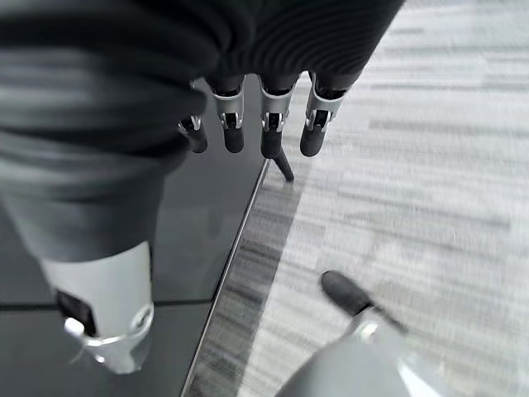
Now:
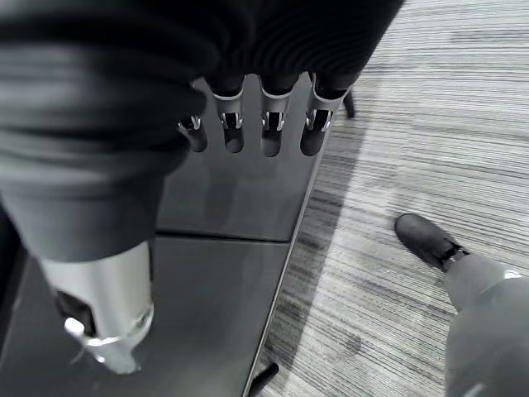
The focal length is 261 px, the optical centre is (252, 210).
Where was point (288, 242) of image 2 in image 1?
[213, 299]
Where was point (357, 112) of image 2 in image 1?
[295, 176]
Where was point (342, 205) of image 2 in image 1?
[279, 259]
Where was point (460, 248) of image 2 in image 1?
[376, 307]
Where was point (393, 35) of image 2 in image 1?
hidden
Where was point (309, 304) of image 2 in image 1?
[244, 363]
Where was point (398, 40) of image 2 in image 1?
hidden
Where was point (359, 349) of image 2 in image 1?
out of view
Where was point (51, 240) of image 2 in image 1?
on the gripper
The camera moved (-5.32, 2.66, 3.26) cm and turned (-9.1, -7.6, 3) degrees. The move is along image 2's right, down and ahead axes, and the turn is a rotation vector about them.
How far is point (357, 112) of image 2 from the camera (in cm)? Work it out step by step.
Same point in image 1: (295, 176)
Lens distortion: small
Without the rotation = (295, 176) rotated by (9.1, 7.6, -3) degrees = (331, 127)
Parallax in x = 331 - 357 = -26 px
Pixels from centre = 331 - 252 = 79 px
Depth = (focal length * move right - pixels from centre * move ahead) / parallax = (261 * (-5.32) - 79 * 3.26) / (-26) = (-1388.52 - 257.54) / (-26) = -1646.06 / (-26) = 63.3 cm
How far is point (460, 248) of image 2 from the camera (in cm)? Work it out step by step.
Same point in image 1: (376, 307)
Lens distortion: small
Without the rotation = (376, 307) rotated by (9.1, 7.6, -3) degrees = (419, 260)
Parallax in x = 419 - 460 = -41 px
Pixels from centre = 419 - 252 = 167 px
Depth = (focal length * move right - pixels from centre * move ahead) / parallax = (261 * (-5.32) - 167 * 3.26) / (-41) = (-1388.52 - 544.42) / (-41) = -1932.94 / (-41) = 47.1 cm
